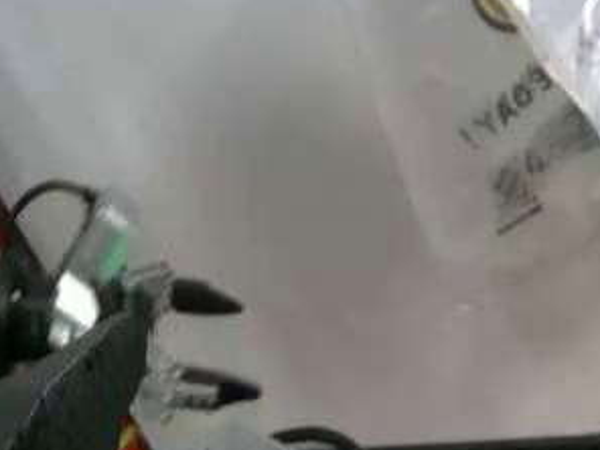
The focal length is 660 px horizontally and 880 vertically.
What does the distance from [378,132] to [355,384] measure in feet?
0.827

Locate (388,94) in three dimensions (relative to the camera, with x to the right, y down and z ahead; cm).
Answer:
(6.4, -6.9, 47.8)

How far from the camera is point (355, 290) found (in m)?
0.691

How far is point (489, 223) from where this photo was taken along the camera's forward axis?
19.82 inches

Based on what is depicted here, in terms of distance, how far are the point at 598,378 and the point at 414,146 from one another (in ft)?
0.856

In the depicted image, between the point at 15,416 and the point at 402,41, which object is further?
the point at 402,41

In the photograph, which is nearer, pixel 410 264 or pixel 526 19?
pixel 526 19

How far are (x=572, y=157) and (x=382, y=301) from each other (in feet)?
0.806

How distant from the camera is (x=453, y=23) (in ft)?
1.521

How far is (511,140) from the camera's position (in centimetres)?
48.5

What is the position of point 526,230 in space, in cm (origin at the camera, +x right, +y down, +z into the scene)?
(17.8, 0.3, 50.6)

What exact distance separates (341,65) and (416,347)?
0.236m

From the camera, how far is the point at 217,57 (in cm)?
65.6

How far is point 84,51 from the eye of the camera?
29.28 inches

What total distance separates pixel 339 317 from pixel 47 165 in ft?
1.351

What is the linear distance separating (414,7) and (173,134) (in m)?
0.346

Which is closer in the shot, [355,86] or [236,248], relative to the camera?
[355,86]

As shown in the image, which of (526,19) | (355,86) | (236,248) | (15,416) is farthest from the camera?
(236,248)

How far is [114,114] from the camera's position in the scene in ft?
2.497

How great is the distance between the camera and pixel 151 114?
0.734 metres

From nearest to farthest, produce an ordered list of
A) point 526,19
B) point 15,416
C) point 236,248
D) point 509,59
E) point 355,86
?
point 15,416 < point 526,19 < point 509,59 < point 355,86 < point 236,248

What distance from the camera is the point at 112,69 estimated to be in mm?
734

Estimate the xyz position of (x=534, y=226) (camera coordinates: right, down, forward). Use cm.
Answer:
(18.4, 0.1, 50.4)
